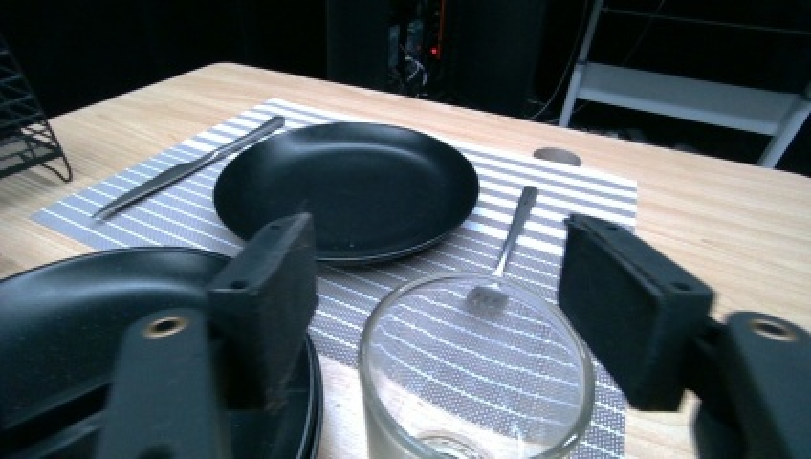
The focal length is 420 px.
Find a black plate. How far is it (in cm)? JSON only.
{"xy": [383, 184], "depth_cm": 36.7}
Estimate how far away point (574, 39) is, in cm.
173.5
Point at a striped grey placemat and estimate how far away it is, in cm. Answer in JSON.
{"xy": [173, 218], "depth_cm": 33.5}
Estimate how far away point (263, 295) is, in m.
0.07
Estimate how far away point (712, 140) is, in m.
1.79
